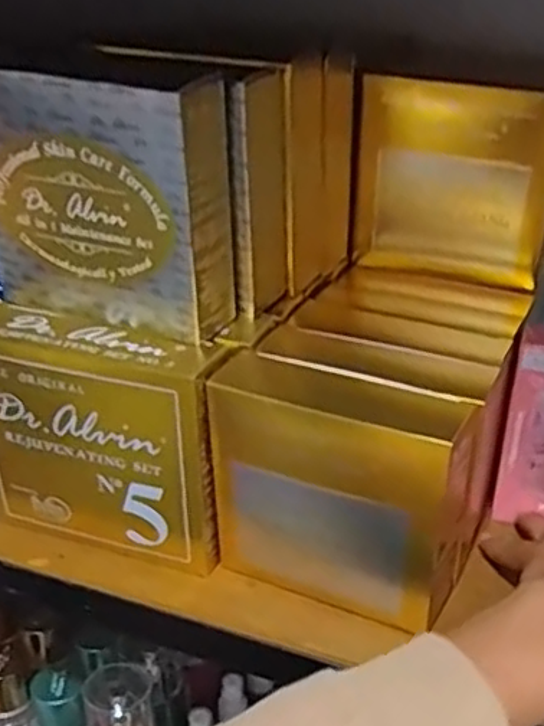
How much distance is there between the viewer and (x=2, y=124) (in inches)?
16.11

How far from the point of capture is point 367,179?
0.534 meters

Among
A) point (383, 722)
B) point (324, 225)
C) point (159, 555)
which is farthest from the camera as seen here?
point (324, 225)

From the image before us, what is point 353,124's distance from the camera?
0.511 m

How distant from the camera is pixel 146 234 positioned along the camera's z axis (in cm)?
39.8

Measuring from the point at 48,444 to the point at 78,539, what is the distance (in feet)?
0.202

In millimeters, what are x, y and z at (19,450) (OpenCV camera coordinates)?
(-135, 48, 448)

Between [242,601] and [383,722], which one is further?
[242,601]

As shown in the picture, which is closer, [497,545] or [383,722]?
[383,722]

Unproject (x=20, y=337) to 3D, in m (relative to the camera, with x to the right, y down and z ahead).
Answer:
(-0.125, -0.011, 0.425)

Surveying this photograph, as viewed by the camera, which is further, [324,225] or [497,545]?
[324,225]

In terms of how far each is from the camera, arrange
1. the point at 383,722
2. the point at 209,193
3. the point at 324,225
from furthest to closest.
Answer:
1. the point at 324,225
2. the point at 209,193
3. the point at 383,722

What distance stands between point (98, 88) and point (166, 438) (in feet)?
0.513

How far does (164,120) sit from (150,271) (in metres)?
0.071

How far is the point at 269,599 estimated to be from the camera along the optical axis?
423mm

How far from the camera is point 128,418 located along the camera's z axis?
0.404 metres

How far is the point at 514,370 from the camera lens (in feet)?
1.481

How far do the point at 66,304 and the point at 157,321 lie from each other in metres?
0.056

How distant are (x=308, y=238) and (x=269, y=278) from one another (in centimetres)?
4.2

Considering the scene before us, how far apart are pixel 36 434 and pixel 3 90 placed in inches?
6.44

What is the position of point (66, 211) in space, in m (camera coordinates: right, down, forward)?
(-0.096, -0.070, 0.411)

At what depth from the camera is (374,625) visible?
0.394 meters

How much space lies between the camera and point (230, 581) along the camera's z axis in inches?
17.22
